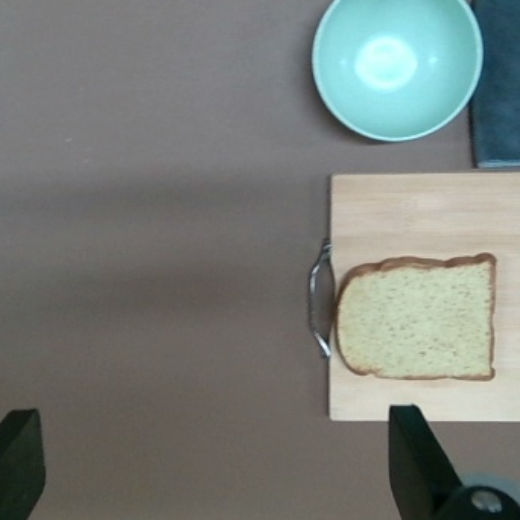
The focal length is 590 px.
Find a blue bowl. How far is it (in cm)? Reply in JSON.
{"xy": [399, 38], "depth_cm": 50.1}
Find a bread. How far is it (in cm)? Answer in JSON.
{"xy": [412, 313], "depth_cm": 52.8}
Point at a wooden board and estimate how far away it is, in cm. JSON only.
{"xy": [385, 215], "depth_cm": 53.1}
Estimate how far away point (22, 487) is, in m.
0.135
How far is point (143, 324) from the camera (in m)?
0.564
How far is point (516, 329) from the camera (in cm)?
54.3
